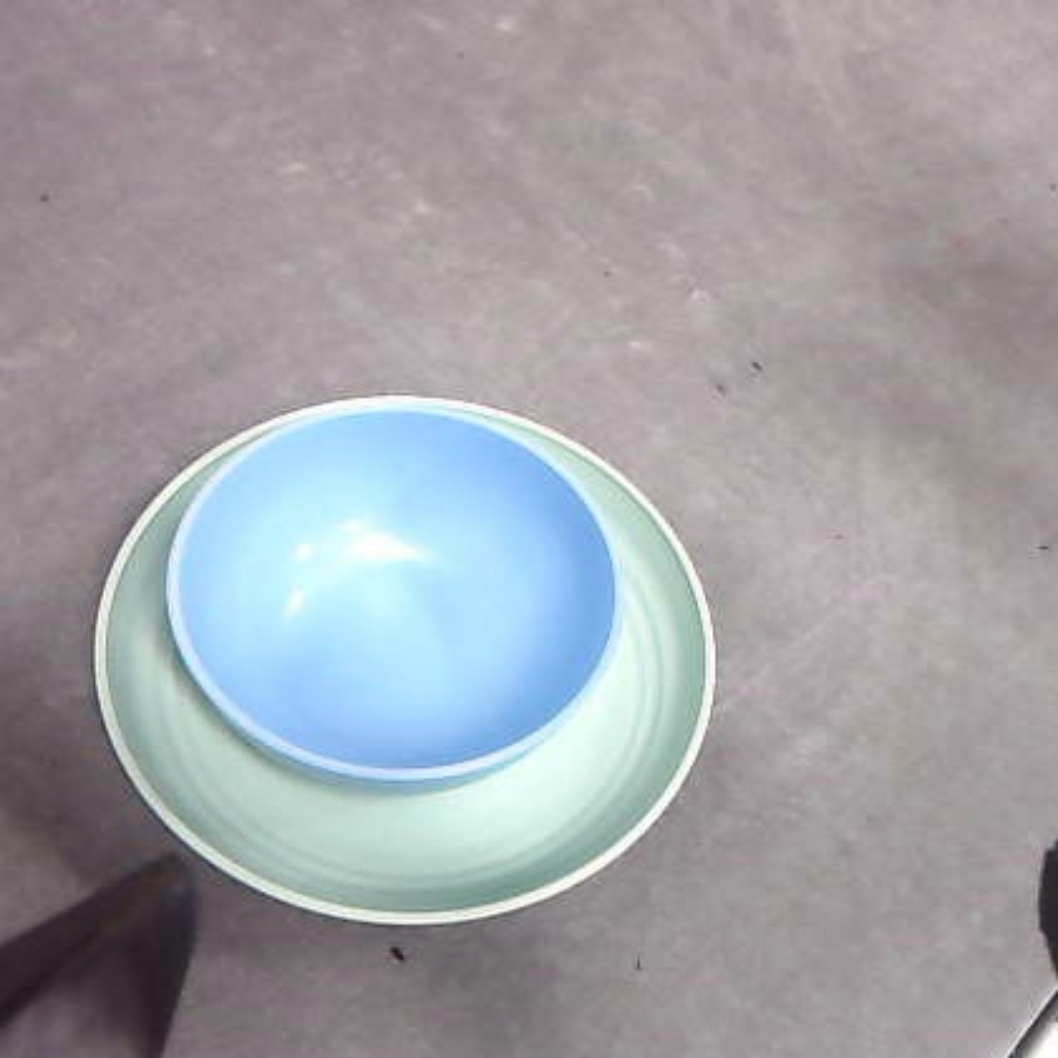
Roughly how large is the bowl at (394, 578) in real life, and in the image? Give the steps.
Physical size ≈ 13.9 cm
Edge pixels: (167, 594), (615, 594)
Size in the image = 615 − 167 = 448 px
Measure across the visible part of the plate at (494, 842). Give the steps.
Physical size ≈ 19.7 cm
Edge pixels: (96, 659), (714, 659)
Size in the image = 714 − 96 = 618 px
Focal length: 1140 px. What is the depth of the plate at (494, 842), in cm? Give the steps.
Depth = focal length × physical size ÷ size in the image = 1140 × 19.7 ÷ 618 = 36.3 cm
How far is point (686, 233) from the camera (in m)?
0.555
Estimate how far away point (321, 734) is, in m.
0.370
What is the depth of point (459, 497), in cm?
40.7
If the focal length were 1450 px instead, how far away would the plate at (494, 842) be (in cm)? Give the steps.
Depth = focal length × physical size ÷ size in the image = 1450 × 19.7 ÷ 618 = 46.2 cm
